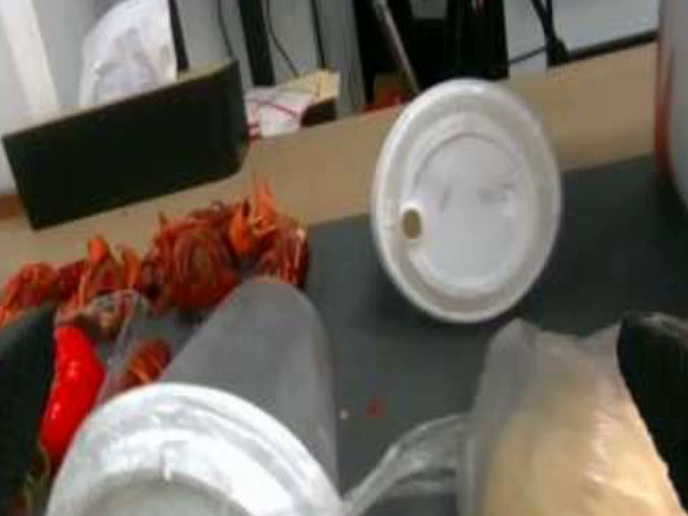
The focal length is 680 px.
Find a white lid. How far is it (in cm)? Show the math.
Pixel: (464, 209)
Opposite edges: (371, 201), (560, 201)
Span in the image = 560 - 371 = 189 px
Physical span: about 9.4 cm
Distance = focal length * physical span / span in the image = 680 * 9.4 / 189 = 33.8 cm
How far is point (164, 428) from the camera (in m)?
0.176
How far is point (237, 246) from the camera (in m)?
0.458
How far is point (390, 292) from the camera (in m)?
0.403
